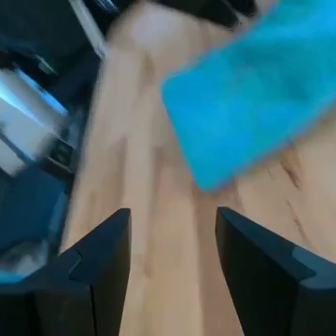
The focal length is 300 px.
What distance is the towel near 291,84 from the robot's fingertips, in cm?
From the fingertips, the distance to the towel near 291,84 comes to 17.6 cm.

